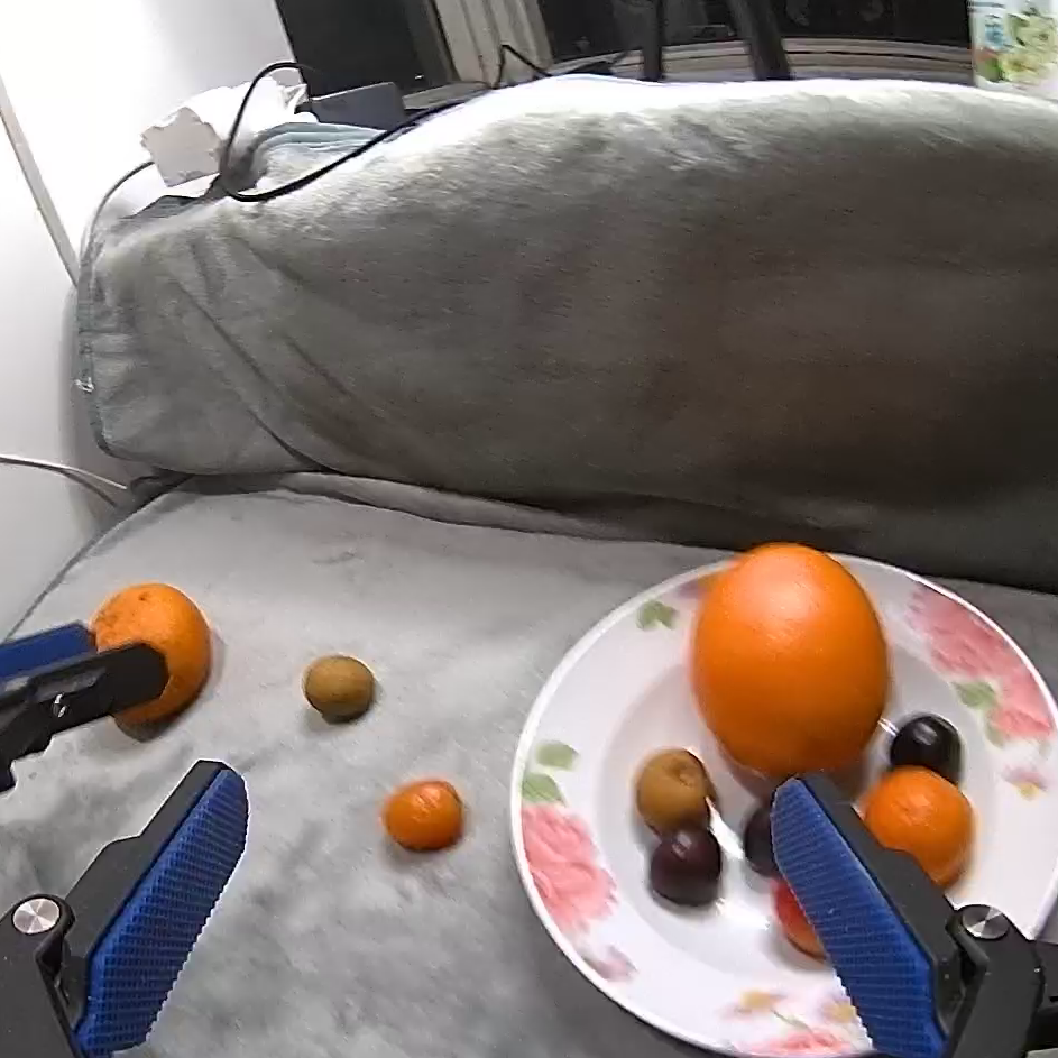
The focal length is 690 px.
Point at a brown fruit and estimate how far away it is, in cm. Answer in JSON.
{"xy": [339, 686], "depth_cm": 28.0}
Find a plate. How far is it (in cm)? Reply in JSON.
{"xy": [580, 863], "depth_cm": 19.5}
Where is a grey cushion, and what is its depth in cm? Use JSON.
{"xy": [670, 324], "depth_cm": 23.7}
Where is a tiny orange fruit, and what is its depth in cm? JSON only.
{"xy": [425, 815], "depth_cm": 22.6}
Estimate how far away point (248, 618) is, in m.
0.36
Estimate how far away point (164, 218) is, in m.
0.38
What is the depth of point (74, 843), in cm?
26.7
